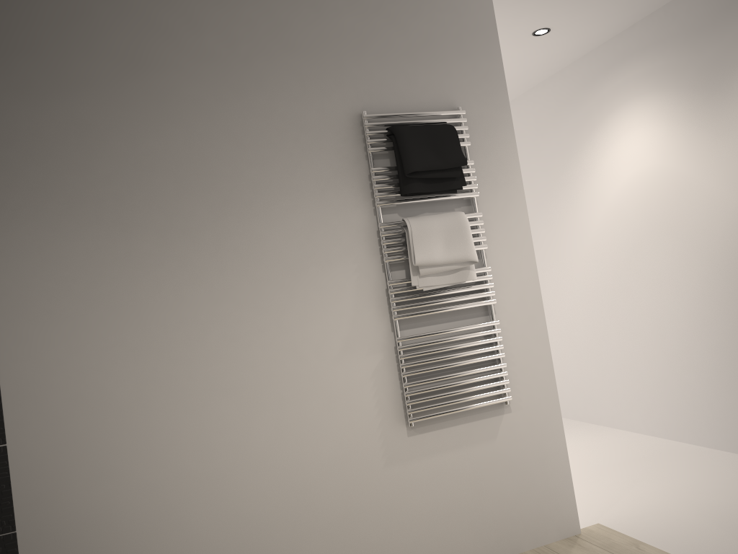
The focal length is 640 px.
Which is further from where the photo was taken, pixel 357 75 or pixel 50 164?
pixel 357 75

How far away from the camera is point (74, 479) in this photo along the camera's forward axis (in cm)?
215

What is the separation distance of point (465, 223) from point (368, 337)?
62cm

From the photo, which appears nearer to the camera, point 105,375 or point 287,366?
point 105,375

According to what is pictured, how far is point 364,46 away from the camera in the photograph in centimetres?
268

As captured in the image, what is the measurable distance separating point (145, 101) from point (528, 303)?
177cm

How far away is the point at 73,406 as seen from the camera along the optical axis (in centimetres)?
217

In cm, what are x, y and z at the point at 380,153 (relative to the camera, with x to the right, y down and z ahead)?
(5, -43, 265)

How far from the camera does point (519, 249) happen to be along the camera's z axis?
2.82 metres

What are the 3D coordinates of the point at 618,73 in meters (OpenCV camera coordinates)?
(1.57, -1.14, 4.00)

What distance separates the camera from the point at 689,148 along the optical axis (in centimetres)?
357

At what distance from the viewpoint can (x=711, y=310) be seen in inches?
140

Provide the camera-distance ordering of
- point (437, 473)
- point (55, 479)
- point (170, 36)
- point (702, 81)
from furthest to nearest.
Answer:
point (702, 81) → point (437, 473) → point (170, 36) → point (55, 479)

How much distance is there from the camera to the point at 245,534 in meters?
2.31

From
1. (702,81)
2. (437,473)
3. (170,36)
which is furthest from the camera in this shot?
(702,81)

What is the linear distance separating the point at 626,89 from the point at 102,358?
3363 mm

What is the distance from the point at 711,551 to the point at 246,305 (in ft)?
6.58

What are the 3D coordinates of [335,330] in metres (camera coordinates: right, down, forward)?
(-0.13, 0.29, 2.50)

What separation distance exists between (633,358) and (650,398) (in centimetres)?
27

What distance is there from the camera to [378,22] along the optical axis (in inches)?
107

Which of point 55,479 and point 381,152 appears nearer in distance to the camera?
point 55,479

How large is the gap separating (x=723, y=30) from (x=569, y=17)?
0.78 metres

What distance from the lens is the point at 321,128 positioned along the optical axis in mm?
2577
